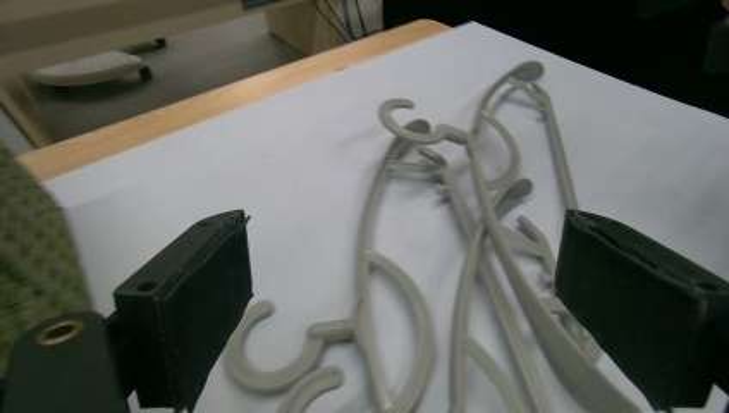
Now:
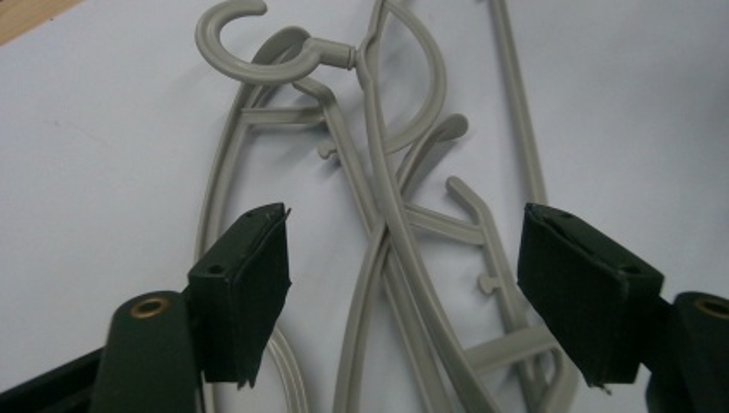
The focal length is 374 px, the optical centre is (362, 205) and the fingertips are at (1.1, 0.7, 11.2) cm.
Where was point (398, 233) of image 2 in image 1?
[496, 232]
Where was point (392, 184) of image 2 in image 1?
[490, 206]
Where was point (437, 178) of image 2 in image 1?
[511, 216]
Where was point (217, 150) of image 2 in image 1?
[371, 181]
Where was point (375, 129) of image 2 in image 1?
[480, 176]
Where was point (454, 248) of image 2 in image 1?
[523, 259]
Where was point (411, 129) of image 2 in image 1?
[497, 182]
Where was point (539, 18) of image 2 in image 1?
[580, 136]
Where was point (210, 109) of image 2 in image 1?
[361, 159]
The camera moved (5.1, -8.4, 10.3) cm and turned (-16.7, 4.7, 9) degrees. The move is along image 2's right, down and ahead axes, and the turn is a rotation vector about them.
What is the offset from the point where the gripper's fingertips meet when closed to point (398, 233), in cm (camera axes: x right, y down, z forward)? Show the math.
Match in image 1: (496, 232)
Lens distortion: small
With the camera's turn undone = (496, 232) rotated by (16.7, -4.7, -9) degrees = (460, 103)
Parallax in y = 103 - 233 = -130 px
Pixels from centre = 103 - 205 = -102 px
Depth = (focal length * move down - pixels from centre * move ahead) / parallax = (374 * (-8.4) - (-102) * 10.3) / (-130) = (-3141.6 - (-1050.6)) / (-130) = -2091 / (-130) = 16.1 cm
Right of the camera = (x - centre x) * depth / focal length = (398 - 362) * 16.1 / 374 = 1.5 cm
Down from the camera = (y - centre y) * depth / focal length = (233 - 205) * 16.1 / 374 = 1.2 cm
Offset = (right, down, depth) - fingertips = (1.5, 1.2, 16.1) - (1.1, 0.7, 11.2) = (0.4, 0.5, 4.9) cm
If I closed now, would that point be between the fingertips? no
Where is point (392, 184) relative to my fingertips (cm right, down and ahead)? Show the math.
Match in image 1: (490, 206)
Lens distortion: small
With the camera's turn undone = (490, 206) rotated by (16.7, -4.7, -9) degrees = (452, 77)
Parallax in y = 77 - 184 = -107 px
Pixels from centre = 77 - 205 = -128 px
Depth = (focal length * move down - pixels from centre * move ahead) / parallax = (374 * (-8.4) - (-128) * 10.3) / (-107) = (-3141.6 - (-1318.4)) / (-107) = -1823.2 / (-107) = 17.0 cm
Right of the camera = (x - centre x) * depth / focal length = (392 - 362) * 17.0 / 374 = 1.4 cm
Down from the camera = (y - centre y) * depth / focal length = (184 - 205) * 17.0 / 374 = -1.0 cm
Offset = (right, down, depth) - fingertips = (1.4, -1.0, 17.0) - (1.1, 0.7, 11.2) = (0.3, -1.7, 5.8) cm
If I closed now, would that point be between the fingertips? no
